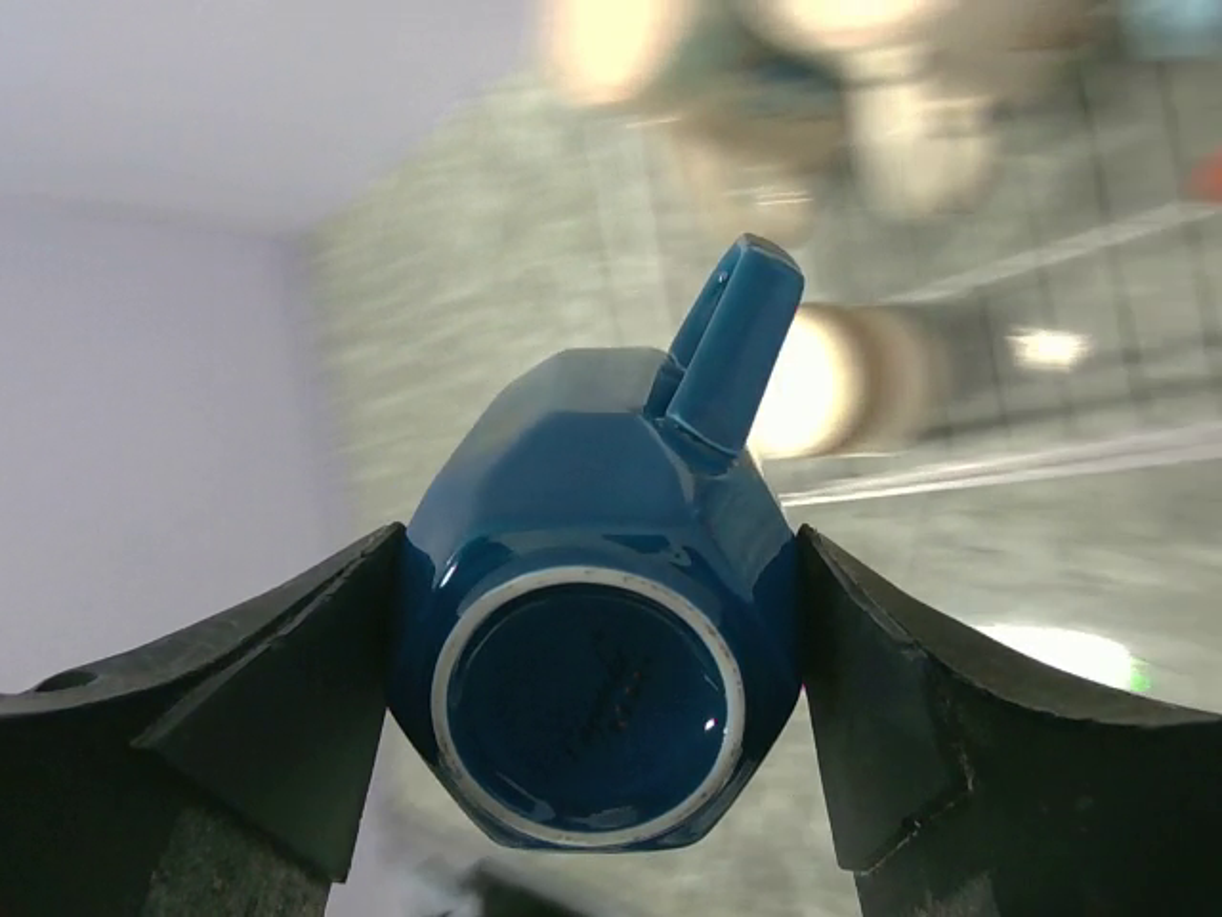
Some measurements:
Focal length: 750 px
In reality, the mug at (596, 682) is 3 in wide.
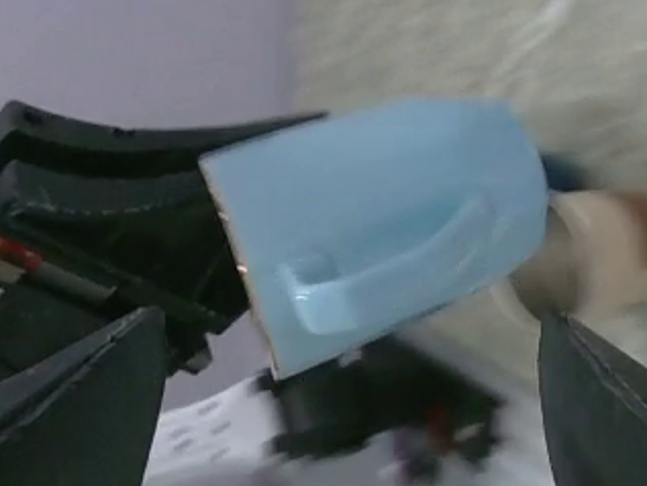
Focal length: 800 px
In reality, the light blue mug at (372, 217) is 3 in wide.
